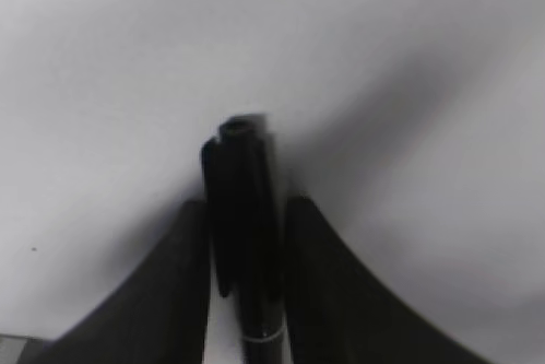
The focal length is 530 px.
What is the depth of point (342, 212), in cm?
11.6
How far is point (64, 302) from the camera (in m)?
0.127
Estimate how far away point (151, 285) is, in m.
0.084
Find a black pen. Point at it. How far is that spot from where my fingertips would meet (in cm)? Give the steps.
Where the fingertips would meet: pixel (249, 242), depth ≈ 12.1 cm
Black pen: pixel (244, 221), depth ≈ 11.0 cm
Forward = object depth - fingertip depth = 11.0 - 12.1 = -1.1 cm
Right of the fingertips ≈ -0.1 cm
Down from the fingertips ≈ -0.7 cm
Distance = √(forward² + right² + down²) = √((-1.1)² + (-0.1)² + (-0.7)²) = 1.3 cm
